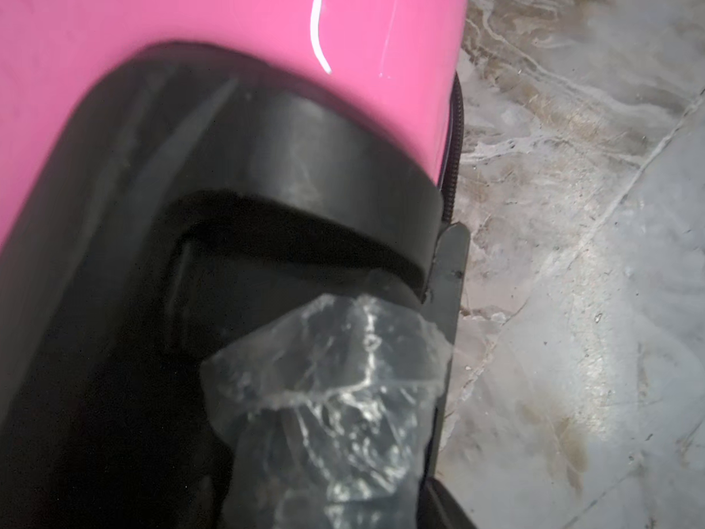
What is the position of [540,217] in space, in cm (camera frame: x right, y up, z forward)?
(11.9, 2.8, 26.1)

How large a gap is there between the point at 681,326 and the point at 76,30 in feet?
1.013

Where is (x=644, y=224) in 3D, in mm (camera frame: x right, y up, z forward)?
(176, 23, 253)

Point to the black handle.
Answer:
(269, 295)

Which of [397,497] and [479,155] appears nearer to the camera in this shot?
[397,497]

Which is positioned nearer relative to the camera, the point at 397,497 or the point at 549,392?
the point at 397,497

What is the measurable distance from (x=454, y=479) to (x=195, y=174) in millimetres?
250

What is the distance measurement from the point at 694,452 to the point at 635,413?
0.111 feet

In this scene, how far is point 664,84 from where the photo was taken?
261 millimetres

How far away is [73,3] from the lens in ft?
0.215

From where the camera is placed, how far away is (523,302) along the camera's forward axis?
256 millimetres

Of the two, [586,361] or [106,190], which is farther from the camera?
[586,361]

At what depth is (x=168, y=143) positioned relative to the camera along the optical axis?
0.062 meters

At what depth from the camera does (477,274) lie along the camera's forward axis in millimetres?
261

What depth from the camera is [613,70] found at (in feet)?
0.871

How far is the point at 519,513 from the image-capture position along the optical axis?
0.242 meters

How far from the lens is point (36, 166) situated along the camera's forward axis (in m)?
0.065
